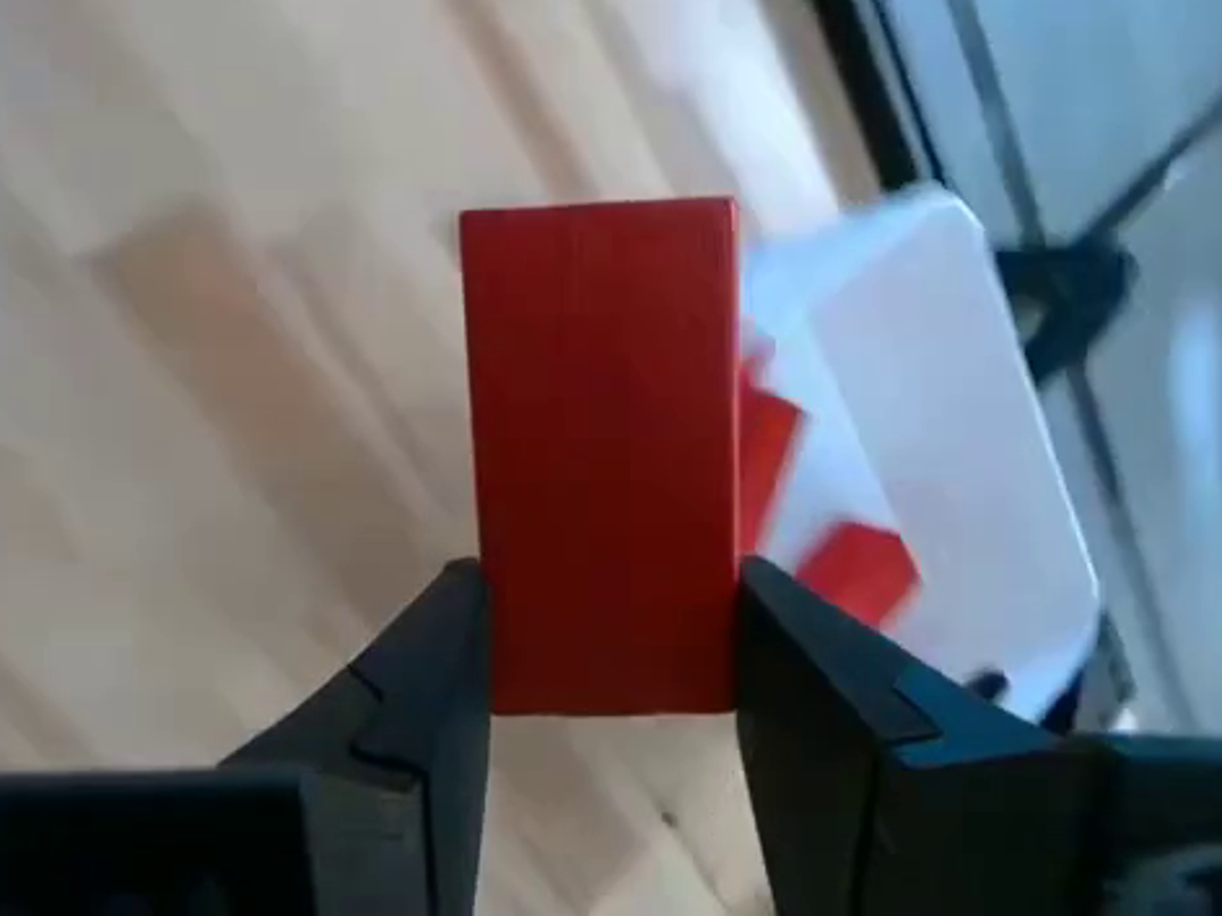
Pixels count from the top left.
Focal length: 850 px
the red block at pixel (600, 281) maximum length (metres) ... 0.057
the red block at pixel (600, 281) width, estimated (metres) ... 0.029
